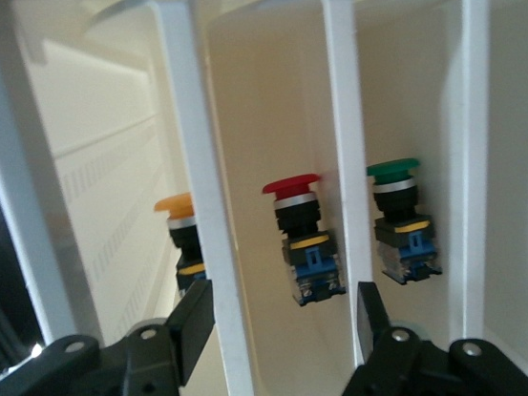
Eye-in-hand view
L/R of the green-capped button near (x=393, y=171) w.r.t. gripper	right
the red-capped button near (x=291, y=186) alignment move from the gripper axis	0.001 metres right, then 0.046 metres up
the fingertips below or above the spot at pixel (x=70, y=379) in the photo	above
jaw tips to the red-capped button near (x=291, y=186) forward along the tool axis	0.075 metres
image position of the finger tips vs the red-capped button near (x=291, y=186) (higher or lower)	lower
